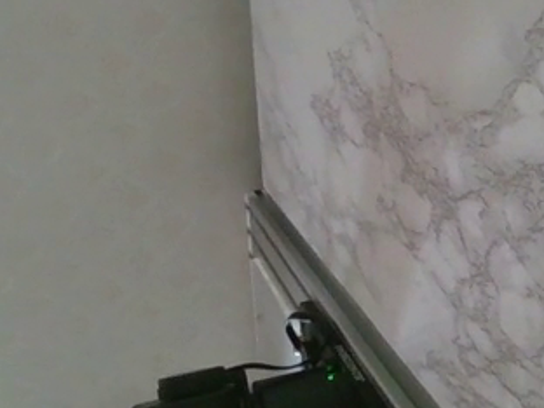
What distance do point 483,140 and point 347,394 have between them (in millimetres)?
241

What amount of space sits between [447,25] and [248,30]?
426mm

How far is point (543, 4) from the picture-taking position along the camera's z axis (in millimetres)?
211

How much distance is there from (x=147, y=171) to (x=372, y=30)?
15.58 inches

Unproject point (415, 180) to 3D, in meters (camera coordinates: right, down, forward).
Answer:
(0.069, -0.011, 0.322)

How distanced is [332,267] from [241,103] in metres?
0.28

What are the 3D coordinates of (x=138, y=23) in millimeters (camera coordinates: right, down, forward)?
(-119, -164, 650)

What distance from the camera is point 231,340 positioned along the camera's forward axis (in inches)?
31.38

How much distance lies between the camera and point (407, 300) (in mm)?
353

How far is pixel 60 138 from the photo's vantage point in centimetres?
66.7

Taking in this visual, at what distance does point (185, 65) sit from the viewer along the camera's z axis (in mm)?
674

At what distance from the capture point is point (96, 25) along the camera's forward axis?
64.2 centimetres

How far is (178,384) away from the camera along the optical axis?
42.8 cm

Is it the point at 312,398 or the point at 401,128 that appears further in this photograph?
the point at 312,398

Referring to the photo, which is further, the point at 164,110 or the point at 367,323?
the point at 164,110

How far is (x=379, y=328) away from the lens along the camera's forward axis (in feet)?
1.32

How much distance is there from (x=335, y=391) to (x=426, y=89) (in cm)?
22.7

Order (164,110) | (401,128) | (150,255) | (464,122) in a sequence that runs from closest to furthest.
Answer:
(464,122), (401,128), (164,110), (150,255)

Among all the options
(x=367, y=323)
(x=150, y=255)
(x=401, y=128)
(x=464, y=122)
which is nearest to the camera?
(x=464, y=122)

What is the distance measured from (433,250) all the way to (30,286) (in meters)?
0.51

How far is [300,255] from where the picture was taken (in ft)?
1.85

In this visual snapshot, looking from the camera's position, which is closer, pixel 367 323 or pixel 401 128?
pixel 401 128

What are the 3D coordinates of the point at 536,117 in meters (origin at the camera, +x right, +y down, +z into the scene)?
(0.088, -0.029, 0.223)
